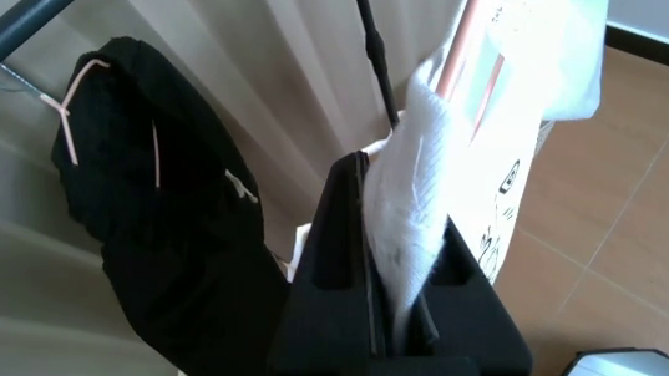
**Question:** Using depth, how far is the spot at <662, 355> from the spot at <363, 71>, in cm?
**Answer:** 103.8 centimeters

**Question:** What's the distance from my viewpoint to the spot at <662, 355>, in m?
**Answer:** 0.843 meters

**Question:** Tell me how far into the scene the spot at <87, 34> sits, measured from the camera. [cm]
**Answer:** 66.8 centimeters

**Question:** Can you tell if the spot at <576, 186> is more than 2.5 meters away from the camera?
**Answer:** nope

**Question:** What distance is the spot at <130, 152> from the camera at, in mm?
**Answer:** 490 millimeters

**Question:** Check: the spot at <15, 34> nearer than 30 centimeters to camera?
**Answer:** nope

